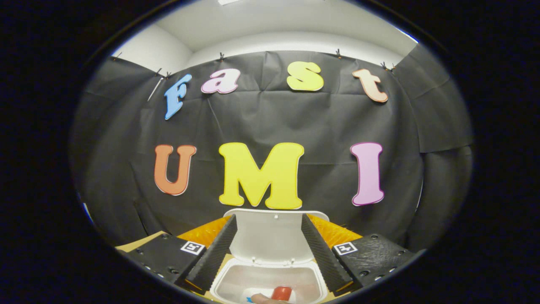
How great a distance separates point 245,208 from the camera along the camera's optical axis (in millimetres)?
513

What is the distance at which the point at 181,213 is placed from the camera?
51.0cm

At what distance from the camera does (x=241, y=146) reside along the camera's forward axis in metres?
0.534

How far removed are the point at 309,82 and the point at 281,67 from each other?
0.655 feet

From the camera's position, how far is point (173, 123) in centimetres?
58.5

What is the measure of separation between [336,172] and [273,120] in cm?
34.8

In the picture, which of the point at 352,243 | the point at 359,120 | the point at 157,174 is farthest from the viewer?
the point at 157,174

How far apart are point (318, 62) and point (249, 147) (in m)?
0.676

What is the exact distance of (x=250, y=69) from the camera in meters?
0.610

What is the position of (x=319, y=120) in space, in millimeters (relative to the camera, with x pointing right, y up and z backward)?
(204, 174, -529)

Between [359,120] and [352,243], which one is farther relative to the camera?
[359,120]

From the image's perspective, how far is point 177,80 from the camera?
2.027 ft

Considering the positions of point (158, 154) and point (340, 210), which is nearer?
point (340, 210)

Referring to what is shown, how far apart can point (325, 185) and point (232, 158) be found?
39.1 centimetres

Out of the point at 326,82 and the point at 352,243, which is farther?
the point at 326,82

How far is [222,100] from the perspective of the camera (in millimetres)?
582

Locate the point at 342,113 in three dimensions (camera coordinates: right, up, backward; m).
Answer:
(0.317, 0.218, -0.517)

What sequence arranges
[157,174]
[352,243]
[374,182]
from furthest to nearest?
[157,174]
[374,182]
[352,243]

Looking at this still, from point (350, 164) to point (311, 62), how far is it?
66.1cm

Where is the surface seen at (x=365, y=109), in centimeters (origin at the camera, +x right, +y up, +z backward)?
(44.1, 25.3, -49.0)

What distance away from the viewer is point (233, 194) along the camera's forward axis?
51.9 cm

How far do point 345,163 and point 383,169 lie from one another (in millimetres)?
196

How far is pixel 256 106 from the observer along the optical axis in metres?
0.566
